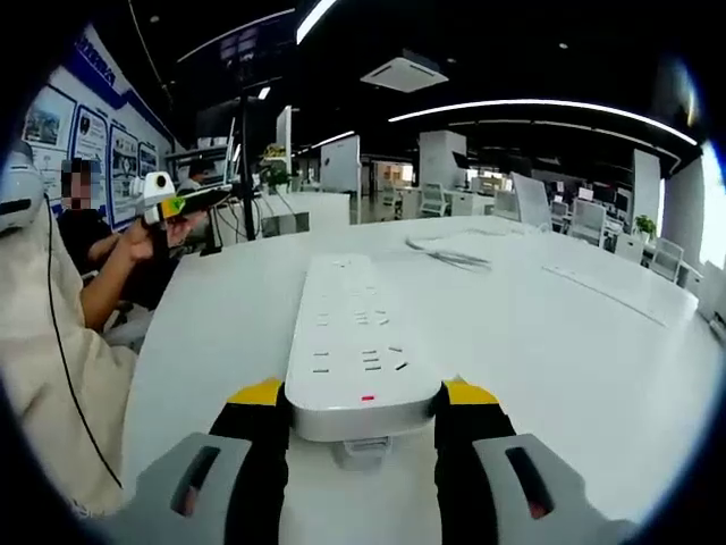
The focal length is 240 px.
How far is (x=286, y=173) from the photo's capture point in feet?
9.41

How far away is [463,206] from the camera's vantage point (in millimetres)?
3253

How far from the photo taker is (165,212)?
230 millimetres

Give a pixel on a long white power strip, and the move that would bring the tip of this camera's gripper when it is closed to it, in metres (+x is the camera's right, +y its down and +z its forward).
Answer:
(357, 342), offset (-0.014, -0.020, -0.003)

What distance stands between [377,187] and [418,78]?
303.7 cm

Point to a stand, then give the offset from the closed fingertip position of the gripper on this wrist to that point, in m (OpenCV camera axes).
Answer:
[244, 170], offset (-0.484, -0.479, 0.680)

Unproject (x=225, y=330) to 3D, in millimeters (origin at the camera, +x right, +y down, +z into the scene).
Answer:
(-125, 49, 188)

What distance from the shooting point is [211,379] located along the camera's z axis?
0.433ft

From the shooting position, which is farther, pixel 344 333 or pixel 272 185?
pixel 272 185

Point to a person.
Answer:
[85,227]

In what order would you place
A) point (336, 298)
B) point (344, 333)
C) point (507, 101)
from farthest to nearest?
point (507, 101), point (336, 298), point (344, 333)

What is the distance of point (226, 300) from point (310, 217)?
5.999ft

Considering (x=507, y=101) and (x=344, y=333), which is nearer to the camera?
(x=344, y=333)

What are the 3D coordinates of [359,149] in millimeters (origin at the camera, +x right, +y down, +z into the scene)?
(-37, -1267, 2145)

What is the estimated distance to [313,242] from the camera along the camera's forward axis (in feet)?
1.61

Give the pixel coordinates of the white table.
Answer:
(590, 342)

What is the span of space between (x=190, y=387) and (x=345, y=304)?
130 mm

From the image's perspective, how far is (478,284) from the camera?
0.29m

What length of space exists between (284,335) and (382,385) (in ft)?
0.39

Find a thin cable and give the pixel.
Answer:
(454, 259)

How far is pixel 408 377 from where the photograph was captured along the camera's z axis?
99 millimetres

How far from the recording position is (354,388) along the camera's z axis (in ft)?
0.30
